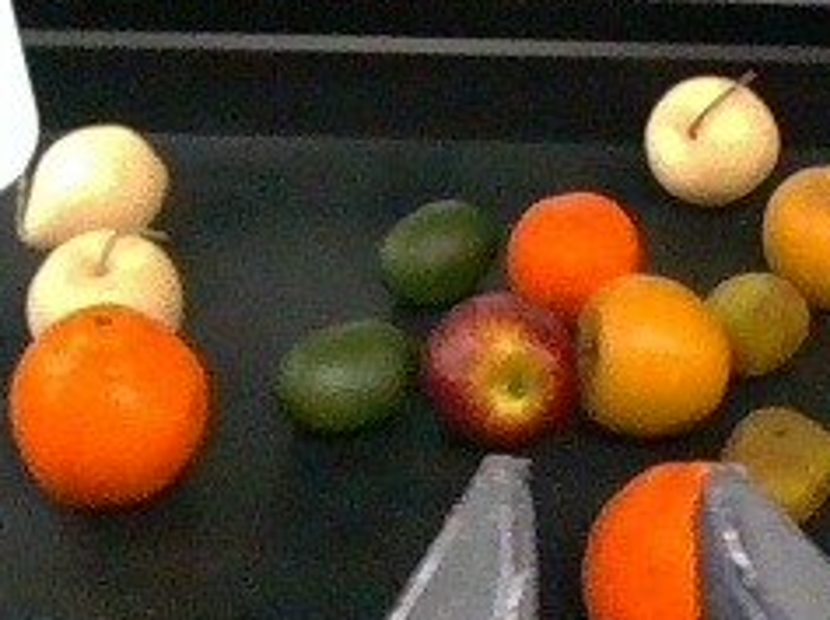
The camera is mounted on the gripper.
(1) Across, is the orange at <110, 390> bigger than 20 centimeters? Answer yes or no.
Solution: no
